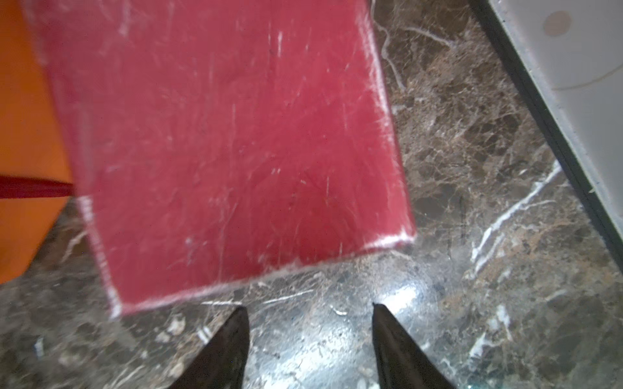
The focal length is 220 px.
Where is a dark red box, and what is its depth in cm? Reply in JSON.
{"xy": [229, 145], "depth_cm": 8.4}
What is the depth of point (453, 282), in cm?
16.5
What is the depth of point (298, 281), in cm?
16.6
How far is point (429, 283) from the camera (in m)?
0.165
